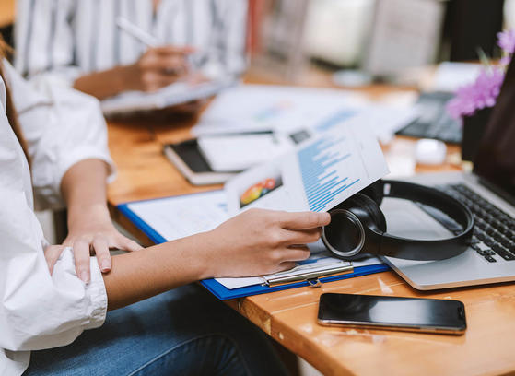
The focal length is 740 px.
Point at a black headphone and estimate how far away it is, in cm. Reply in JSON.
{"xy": [371, 224], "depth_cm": 75.6}
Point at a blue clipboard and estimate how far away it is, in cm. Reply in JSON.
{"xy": [250, 288], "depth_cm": 74.1}
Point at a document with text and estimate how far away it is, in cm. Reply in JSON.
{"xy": [311, 173], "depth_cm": 84.4}
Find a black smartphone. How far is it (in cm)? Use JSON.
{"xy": [392, 313], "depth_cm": 70.2}
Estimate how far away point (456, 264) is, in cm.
76.6
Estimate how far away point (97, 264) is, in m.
0.772
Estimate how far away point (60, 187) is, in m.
1.013
